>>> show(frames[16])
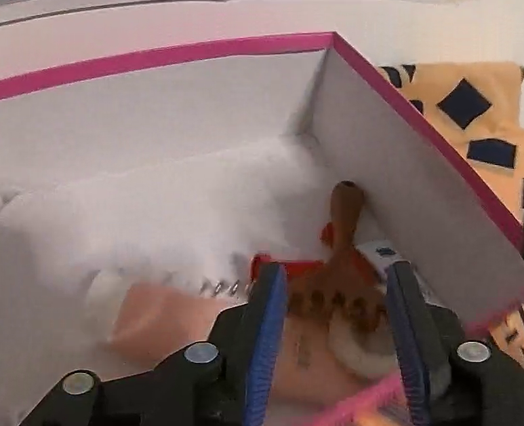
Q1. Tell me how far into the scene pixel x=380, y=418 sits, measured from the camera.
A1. 8.8 inches

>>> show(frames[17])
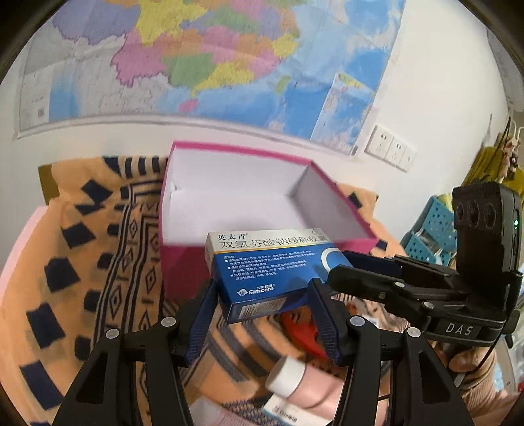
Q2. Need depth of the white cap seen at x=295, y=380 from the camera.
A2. 5.8 inches

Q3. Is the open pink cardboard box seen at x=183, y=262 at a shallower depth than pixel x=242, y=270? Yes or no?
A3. No

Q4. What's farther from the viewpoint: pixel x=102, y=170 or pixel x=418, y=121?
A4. Pixel x=418, y=121

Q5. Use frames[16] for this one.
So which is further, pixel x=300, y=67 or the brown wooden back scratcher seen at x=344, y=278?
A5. Pixel x=300, y=67

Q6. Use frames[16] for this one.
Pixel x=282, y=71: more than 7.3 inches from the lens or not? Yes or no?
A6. Yes

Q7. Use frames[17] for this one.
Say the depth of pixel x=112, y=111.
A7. 10.3 inches

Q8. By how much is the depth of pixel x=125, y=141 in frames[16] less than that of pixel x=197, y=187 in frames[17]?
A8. 3.2 inches

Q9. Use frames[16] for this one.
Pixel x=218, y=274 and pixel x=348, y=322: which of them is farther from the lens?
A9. Pixel x=218, y=274

